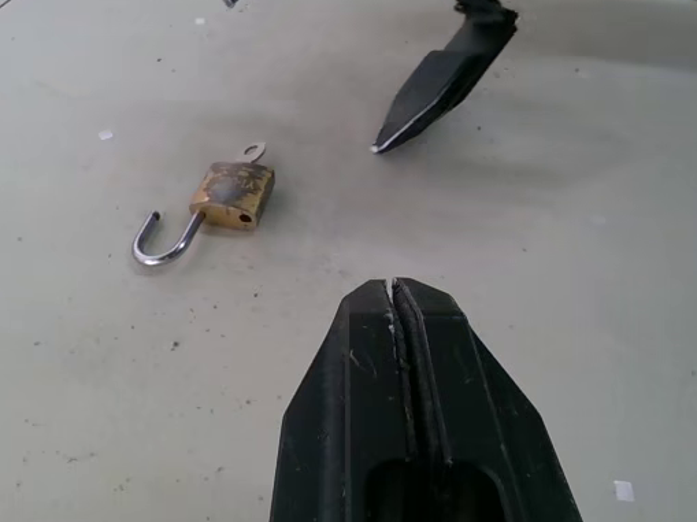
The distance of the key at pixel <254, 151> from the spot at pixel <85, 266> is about 8 cm.
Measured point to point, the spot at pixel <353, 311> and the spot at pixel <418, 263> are 10 cm apart.
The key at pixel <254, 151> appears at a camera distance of 21 cm.
